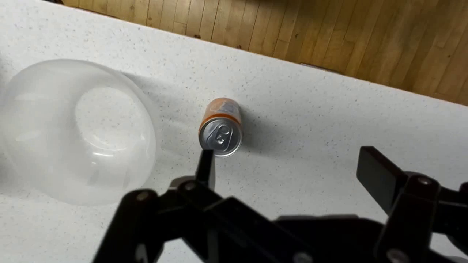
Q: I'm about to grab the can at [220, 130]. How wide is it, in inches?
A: 2.0 inches
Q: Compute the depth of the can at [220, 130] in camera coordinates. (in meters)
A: 0.321 meters
